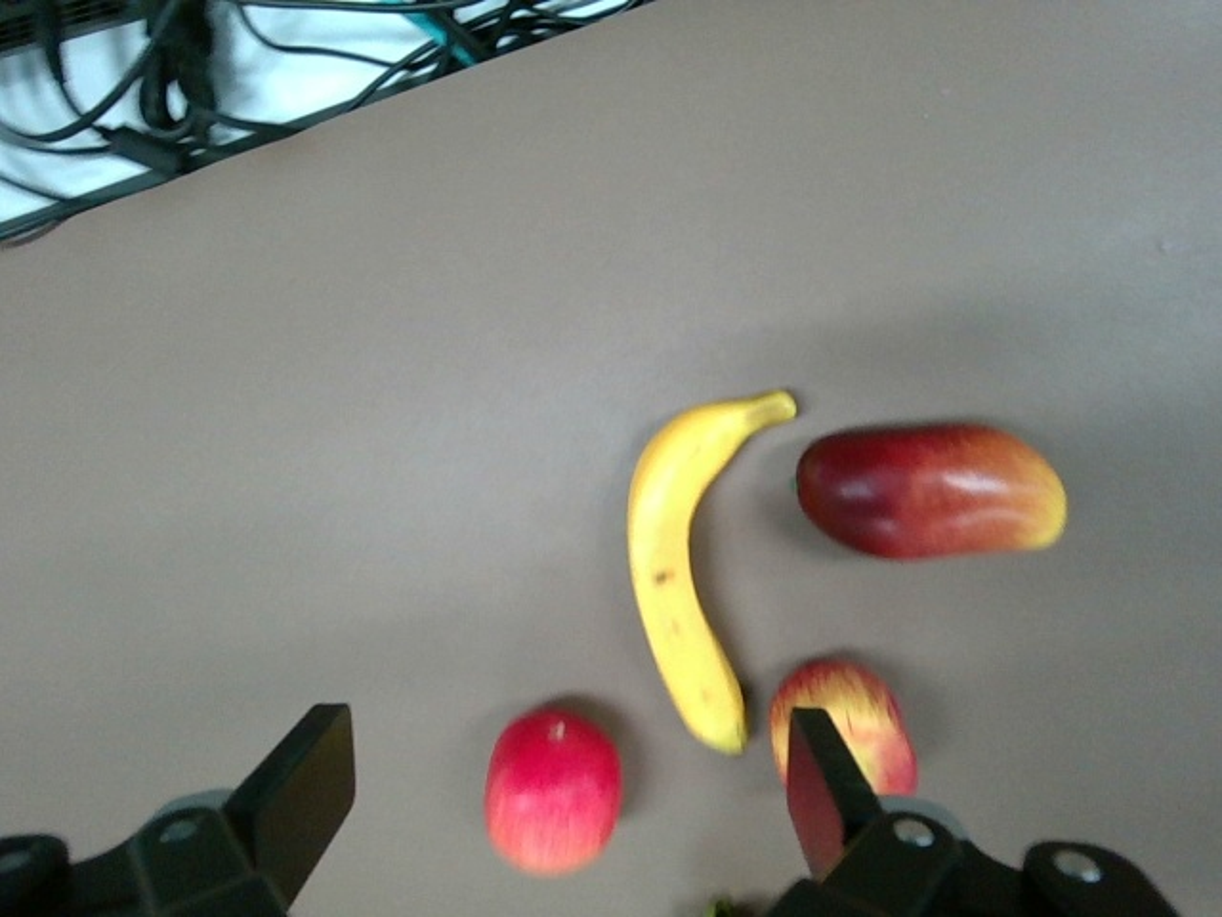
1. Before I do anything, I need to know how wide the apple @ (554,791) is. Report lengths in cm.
The apple @ (554,791): about 7.0 centimetres.
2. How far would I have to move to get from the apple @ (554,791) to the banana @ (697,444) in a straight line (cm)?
Roughly 18.8 centimetres in a straight line.
